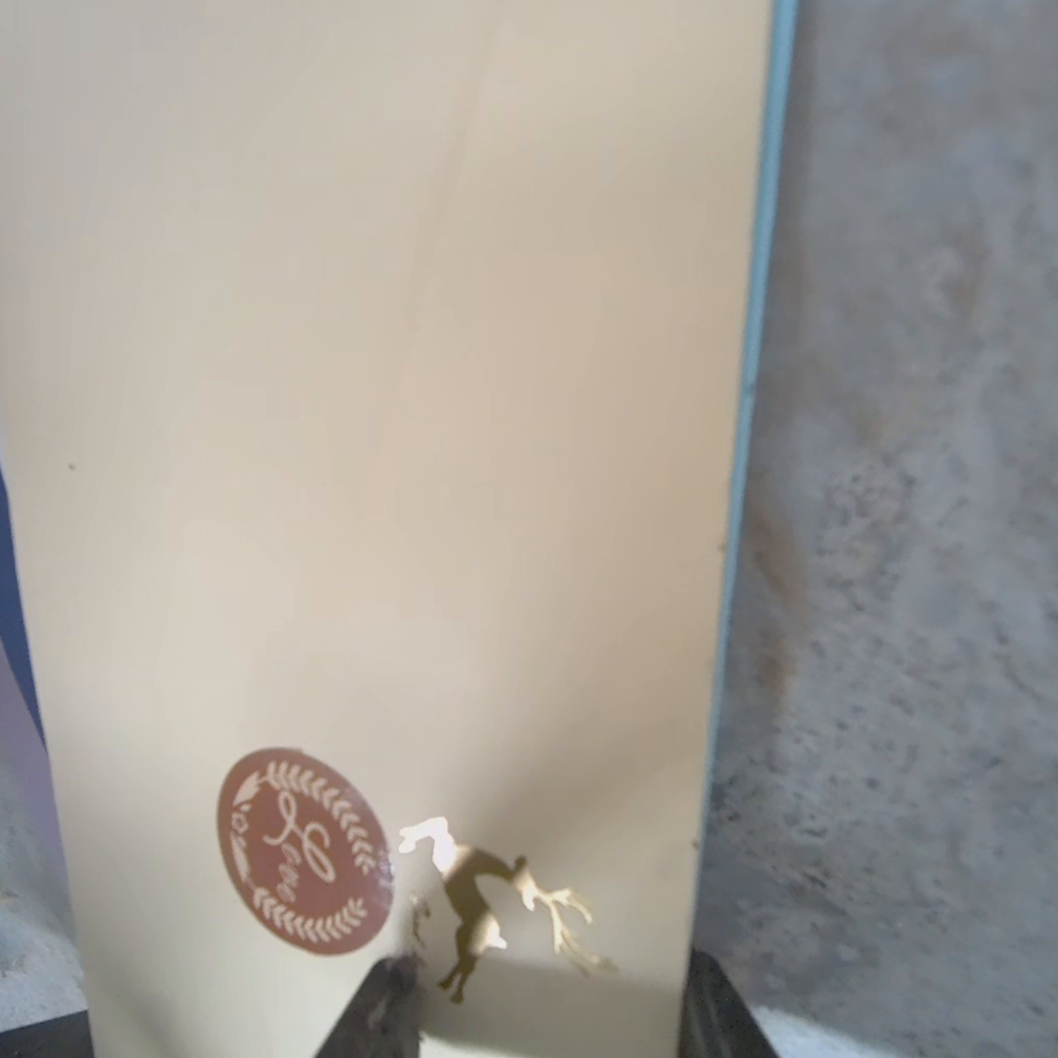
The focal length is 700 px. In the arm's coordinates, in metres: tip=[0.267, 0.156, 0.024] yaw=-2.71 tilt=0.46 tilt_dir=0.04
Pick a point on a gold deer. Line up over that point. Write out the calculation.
Gold deer: pixel (488, 896)
Going straight down, the gripper lands at: (541, 983)
Gap right in the picture ≈ -0.006 m
Gap up in the picture ≈ 0.013 m
Picture right, in the arm's axes = (cos(yaw), sin(yaw)) = (cos(-2.71), sin(-2.71)) = (-0.908, -0.418)
Picture up, in the arm's axes = (-sin(yaw), cos(yaw)) = (0.418, -0.908)
Move = gap right × picture right + gap up × picture up = -0.006 × (-0.908, -0.418) + 0.013 × (0.418, -0.908) = (0.011, -0.009) m
Goal = tip + move = (0.267, 0.156) + (0.011, -0.009) = (0.278, 0.147) m
Length of the move = √(0.011² + (-0.009)²) = 0.014 m
Lined up already (within 0.02 m)? 0.014 < 0.02, so yes
